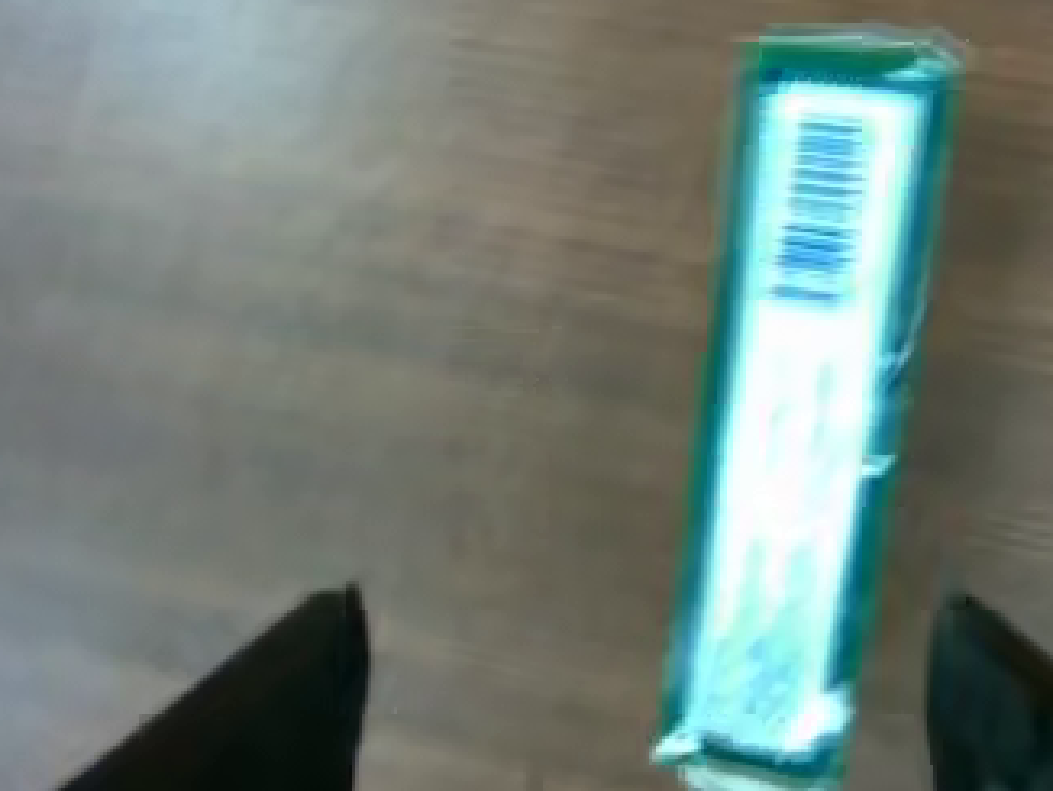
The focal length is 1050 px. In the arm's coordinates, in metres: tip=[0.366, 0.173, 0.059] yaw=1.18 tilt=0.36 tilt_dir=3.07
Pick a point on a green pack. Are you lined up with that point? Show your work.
Green pack: pixel (802, 440)
Where the gripper would land: (700, 443)
Offset right in the picture ≈ 0.015 m
Offset up in the picture ≈ 0.013 m
Picture right, in the arm's axes = (cos(yaw), sin(yaw)) = (cos(1.18), sin(1.18)) = (0.381, 0.925)
Picture up, in the arm's axes = (-sin(yaw), cos(yaw)) = (-0.925, 0.381)
Move = offset right × picture right + offset up × picture up = 0.015 × (0.381, 0.925) + 0.013 × (-0.925, 0.381) = (-0.006, 0.019) m
New position = tip + move = (0.366, 0.173) + (-0.006, 0.019) = (0.360, 0.192) m
Distance to move = √((-0.006)² + 0.019²) = 0.01992 m
Lined up (within 0.02 m)? 0.01992 < 0.02, so yes
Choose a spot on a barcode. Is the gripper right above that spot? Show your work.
Barcode: pixel (825, 208)
Where the gripper would land: (700, 443)
Offset right in the picture ≈ 0.017 m
Offset up in the picture ≈ 0.038 m
Picture right, in the arm's axes = (cos(yaw), sin(yaw)) = (cos(1.18), sin(1.18)) = (0.381, 0.925)
Picture up, in the arm's axes = (-sin(yaw), cos(yaw)) = (-0.925, 0.381)
Move = offset right × picture right + offset up × picture up = 0.017 × (0.381, 0.925) + 0.038 × (-0.925, 0.381) = (-0.029, 0.030) m
New position = tip + move = (0.366, 0.173) + (-0.029, 0.030) = (0.337, 0.203) m
Distance to move = √((-0.029)² + 0.030²) = 0.042 m
Lined up (within 0.02 m)? 0.042 ≥ 0.02, so no
